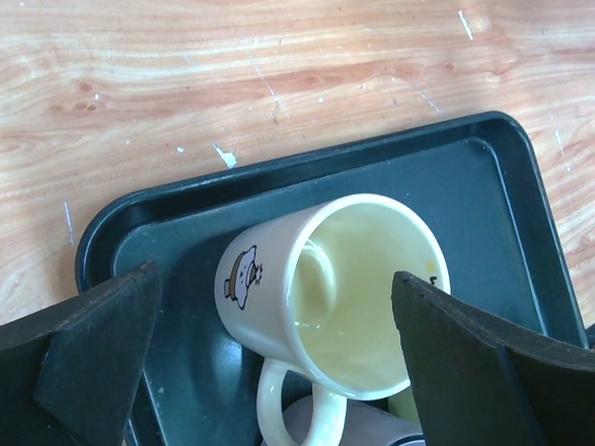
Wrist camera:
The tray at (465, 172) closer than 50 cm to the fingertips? yes
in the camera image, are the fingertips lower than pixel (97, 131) yes
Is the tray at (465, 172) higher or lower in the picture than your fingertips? higher
